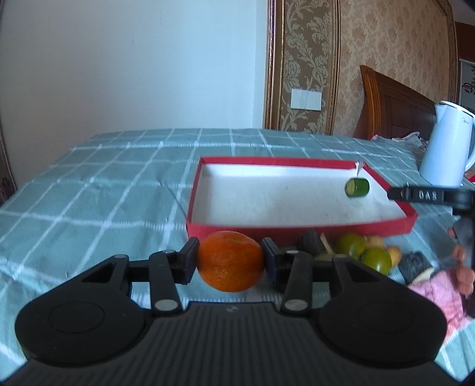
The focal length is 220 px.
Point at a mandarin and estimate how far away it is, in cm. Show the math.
Position in the image: (230, 261)
Endpoints: (197, 261), (264, 261)
Size in the image = 264 - 197 = 67 px
Real size ≈ 3.9 cm
Distance from the camera = focal length * real size / size in the image = 220 * 3.9 / 67 = 12.8 cm
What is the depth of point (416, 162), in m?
0.552
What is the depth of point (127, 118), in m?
0.795
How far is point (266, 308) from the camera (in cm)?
5.9
